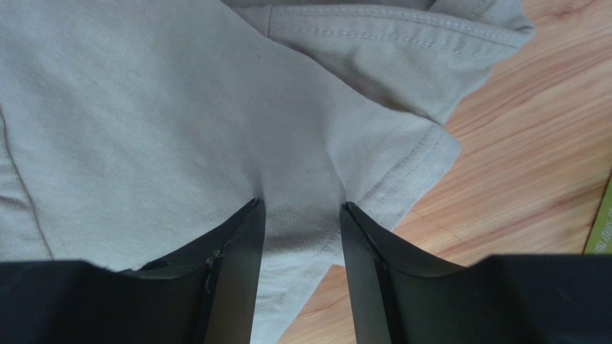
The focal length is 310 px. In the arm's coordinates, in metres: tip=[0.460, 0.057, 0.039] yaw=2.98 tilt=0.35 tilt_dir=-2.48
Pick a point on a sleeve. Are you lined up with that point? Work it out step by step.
Sleeve: pixel (387, 143)
Going straight down, the gripper lands at: (294, 189)
Error right in the image ≈ 0.047 m
Error up in the image ≈ 0.023 m
Image right, in the arm's axes = (cos(yaw), sin(yaw)) = (cos(2.98), sin(2.98)) = (-0.987, 0.161)
Image up, in the arm's axes = (-sin(yaw), cos(yaw)) = (-0.161, -0.987)
Move = error right × image right + error up × image up = 0.047 × (-0.987, 0.161) + 0.023 × (-0.161, -0.987) = (-0.050, -0.015) m
Target = tip + move = (0.460, 0.057) + (-0.050, -0.015) = (0.410, 0.042) m
Length of the move = √((-0.050)² + (-0.015)²) = 0.052 m
Lined up (within 0.02 m)? 0.052 ≥ 0.02, so no
